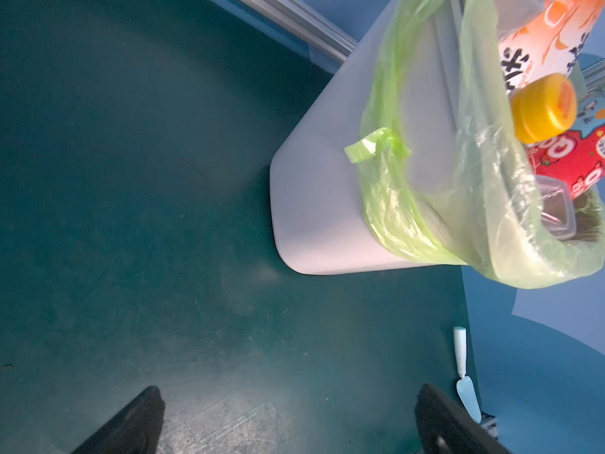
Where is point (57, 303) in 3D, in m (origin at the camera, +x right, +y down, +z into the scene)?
(-0.247, 0.072, 0.237)

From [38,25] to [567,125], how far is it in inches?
19.06

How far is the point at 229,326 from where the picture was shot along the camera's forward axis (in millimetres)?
327

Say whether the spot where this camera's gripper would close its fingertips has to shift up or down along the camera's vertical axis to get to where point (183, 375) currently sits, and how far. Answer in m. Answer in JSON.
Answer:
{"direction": "down", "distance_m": 0.108}

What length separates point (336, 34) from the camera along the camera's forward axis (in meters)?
0.453

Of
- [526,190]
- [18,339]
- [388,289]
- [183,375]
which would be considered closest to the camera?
[526,190]

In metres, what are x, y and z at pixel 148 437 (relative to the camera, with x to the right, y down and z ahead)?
(-0.049, 0.062, 0.073)

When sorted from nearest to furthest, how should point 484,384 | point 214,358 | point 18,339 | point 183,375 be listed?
1. point 18,339
2. point 183,375
3. point 214,358
4. point 484,384

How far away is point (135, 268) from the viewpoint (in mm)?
282

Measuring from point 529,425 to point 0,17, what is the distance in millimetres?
1103

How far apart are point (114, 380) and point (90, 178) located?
20.9 centimetres

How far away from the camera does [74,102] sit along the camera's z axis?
28.7 cm

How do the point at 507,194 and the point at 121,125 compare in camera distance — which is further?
the point at 121,125

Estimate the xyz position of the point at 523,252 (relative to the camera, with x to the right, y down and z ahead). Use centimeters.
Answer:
(12.6, 1.4, 15.0)

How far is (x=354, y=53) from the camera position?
25.7 cm

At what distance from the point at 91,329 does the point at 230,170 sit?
247mm

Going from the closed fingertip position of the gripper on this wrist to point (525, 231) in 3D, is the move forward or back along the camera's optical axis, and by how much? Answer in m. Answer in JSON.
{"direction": "forward", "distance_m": 0.055}

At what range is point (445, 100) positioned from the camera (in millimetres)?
164

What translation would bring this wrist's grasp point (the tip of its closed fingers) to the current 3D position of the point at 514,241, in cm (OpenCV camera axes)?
(12.4, -5.0, 5.8)

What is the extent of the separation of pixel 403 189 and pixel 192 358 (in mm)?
291

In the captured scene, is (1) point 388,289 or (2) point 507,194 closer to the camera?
(2) point 507,194

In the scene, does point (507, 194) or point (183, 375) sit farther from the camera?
point (183, 375)

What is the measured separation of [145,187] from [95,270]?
0.342 ft

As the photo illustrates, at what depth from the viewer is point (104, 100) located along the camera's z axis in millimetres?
305

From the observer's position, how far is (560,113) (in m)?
0.144

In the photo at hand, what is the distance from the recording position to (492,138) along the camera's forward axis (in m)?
0.138

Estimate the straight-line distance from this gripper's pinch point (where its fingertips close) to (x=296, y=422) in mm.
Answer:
335
